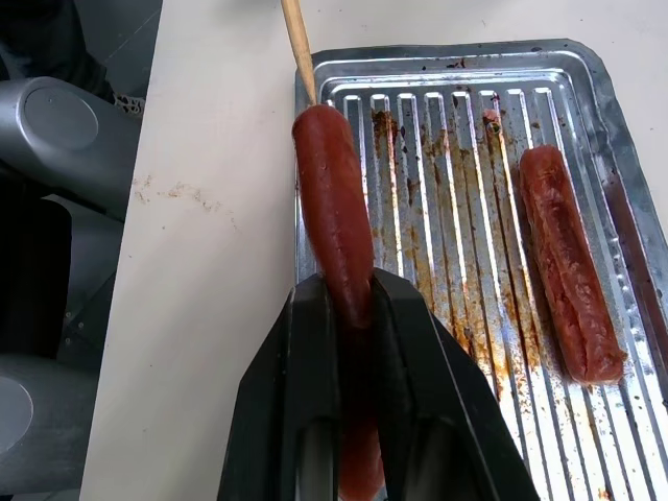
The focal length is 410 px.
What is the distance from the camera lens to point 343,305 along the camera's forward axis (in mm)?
83

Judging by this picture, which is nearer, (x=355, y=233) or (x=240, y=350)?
(x=355, y=233)

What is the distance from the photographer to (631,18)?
212 mm

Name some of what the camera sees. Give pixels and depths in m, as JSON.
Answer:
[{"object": "sausage", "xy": [334, 214], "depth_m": 0.089}]

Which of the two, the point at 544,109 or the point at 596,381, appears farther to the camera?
the point at 544,109

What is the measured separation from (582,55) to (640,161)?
55 mm

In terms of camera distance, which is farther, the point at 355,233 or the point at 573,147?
the point at 573,147

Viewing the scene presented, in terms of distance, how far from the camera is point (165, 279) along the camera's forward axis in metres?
0.17

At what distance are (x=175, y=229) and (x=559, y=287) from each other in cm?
15.9

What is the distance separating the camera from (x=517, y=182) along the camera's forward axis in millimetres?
180

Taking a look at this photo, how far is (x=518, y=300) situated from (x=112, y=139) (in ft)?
1.21

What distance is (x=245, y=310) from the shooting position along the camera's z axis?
17.1 centimetres

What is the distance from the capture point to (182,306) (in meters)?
0.17

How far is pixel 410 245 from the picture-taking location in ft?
0.57

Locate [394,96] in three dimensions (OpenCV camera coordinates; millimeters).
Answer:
(31, -73, 194)

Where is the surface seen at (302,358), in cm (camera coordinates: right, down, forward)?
(-0.4, 1.7, 6.3)

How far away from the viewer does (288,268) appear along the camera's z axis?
17.7 centimetres

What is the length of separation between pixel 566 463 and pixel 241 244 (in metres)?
0.15
